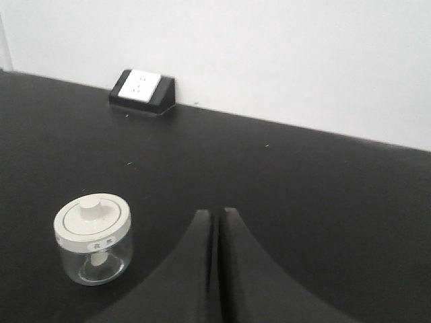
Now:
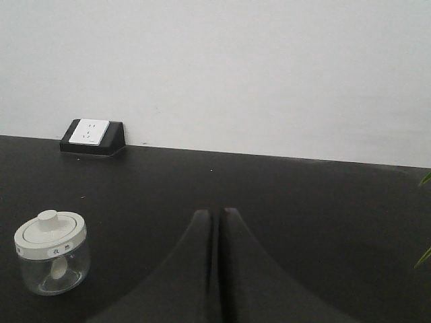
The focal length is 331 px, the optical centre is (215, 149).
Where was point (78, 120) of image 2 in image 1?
[129, 71]
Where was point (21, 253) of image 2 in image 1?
[60, 242]
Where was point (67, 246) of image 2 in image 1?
[109, 241]
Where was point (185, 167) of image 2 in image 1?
[238, 138]
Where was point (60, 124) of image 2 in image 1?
[111, 73]
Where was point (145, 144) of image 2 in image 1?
[196, 104]
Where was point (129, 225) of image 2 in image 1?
[175, 205]
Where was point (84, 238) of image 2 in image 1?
[128, 229]
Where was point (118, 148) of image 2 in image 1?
[168, 106]
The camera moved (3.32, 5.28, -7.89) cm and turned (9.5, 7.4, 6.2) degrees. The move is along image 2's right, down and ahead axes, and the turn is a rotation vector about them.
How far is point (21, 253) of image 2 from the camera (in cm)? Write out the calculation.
In image 1: (60, 242)
Lens distortion: small
With the camera's turn undone = (60, 242) rotated by (-9.5, -7.4, -6.2) degrees = (7, 336)
Parallax in y = 336 - 253 = 83 px
Pixels from centre = 336 - 149 = 187 px
Depth = (focal length * move down - pixels from centre * move ahead) / parallax = (331 * 5.28 - 187 * (-7.89)) / 83 = (1747.68 - (-1475.43)) / 83 = 3223.11 / 83 = 38.8 cm
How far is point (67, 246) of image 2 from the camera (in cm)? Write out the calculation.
In image 1: (109, 241)
Lens distortion: small
With the camera's turn undone = (109, 241) rotated by (-9.5, -7.4, -6.2) degrees = (66, 325)
Parallax in y = 325 - 246 = 79 px
Pixels from centre = 325 - 149 = 176 px
Depth = (focal length * move down - pixels from centre * move ahead) / parallax = (331 * 5.28 - 176 * (-7.89)) / 79 = (1747.68 - (-1388.64)) / 79 = 3136.32 / 79 = 39.7 cm
